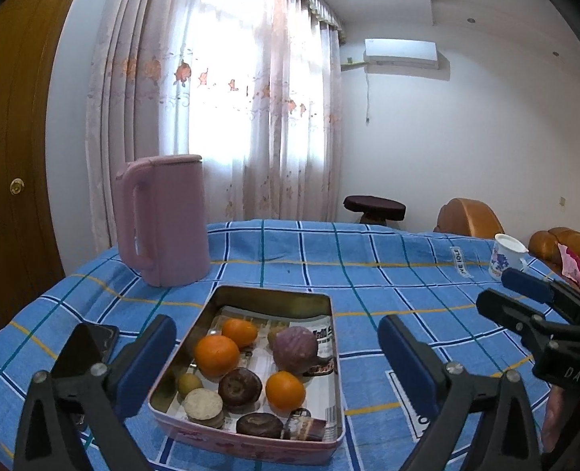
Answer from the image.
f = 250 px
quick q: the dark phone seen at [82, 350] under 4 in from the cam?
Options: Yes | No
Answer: No
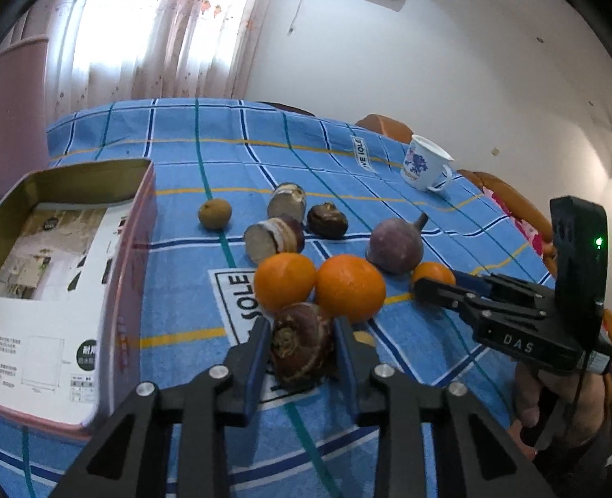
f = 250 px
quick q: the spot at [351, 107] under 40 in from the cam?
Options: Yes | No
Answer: No
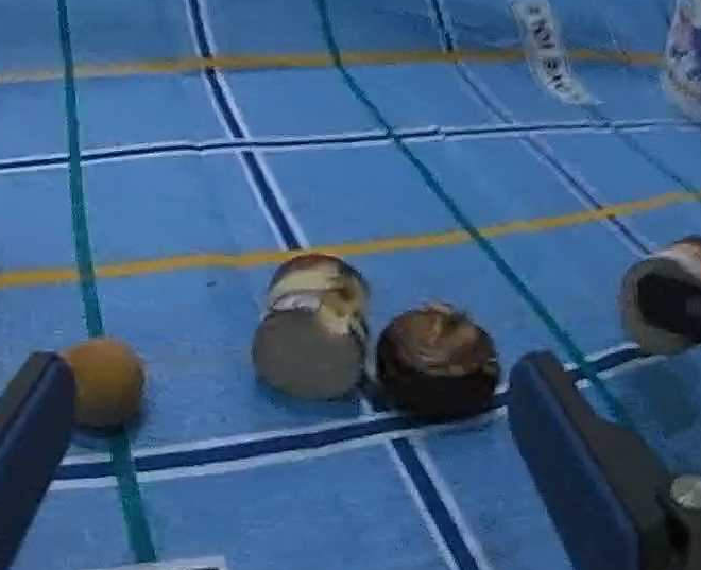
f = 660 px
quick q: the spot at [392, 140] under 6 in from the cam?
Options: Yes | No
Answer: No
